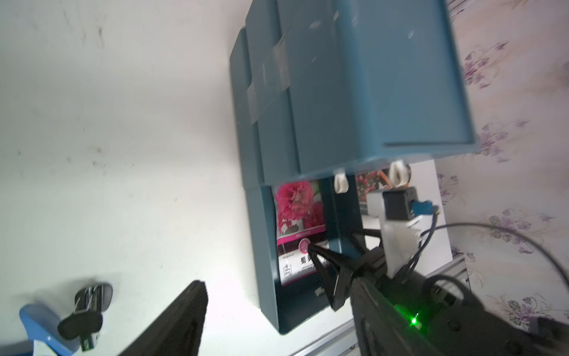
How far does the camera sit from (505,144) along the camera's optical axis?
1.900 ft

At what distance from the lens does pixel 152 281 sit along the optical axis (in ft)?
0.798

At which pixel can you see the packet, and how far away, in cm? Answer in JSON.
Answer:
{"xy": [300, 215], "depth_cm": 35.7}

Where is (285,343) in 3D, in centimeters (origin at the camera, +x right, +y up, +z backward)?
(0.7, -24.9, -31.5)

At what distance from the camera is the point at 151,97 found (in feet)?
0.885

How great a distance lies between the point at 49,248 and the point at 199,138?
192mm

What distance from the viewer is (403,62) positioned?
0.156 m

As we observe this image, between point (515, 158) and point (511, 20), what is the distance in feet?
1.189

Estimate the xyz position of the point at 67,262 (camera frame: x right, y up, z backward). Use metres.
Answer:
(-0.226, -0.085, -0.210)

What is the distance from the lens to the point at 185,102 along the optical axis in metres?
0.290

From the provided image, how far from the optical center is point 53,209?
21.0 cm

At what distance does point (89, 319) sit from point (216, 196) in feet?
0.561

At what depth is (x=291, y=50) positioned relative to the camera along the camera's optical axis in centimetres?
17.5

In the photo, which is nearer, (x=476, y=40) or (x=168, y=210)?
(x=168, y=210)

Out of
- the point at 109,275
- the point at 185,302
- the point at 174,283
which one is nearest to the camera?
the point at 185,302

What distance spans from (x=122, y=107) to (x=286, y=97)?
21.6 cm

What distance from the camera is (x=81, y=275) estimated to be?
214 millimetres

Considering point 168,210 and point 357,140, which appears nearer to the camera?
point 357,140
